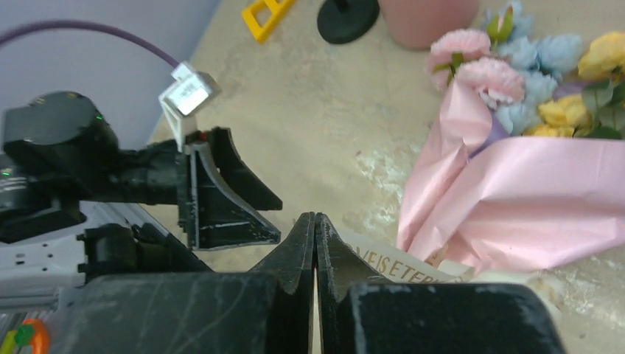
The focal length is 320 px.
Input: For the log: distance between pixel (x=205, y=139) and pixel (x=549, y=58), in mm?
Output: 379
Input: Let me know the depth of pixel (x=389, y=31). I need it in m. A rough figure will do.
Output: 0.46
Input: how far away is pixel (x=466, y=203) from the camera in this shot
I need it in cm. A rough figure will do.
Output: 28
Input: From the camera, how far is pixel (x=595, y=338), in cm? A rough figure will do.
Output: 30
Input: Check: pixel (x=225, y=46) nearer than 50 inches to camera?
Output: Yes.
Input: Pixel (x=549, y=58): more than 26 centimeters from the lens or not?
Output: Yes.
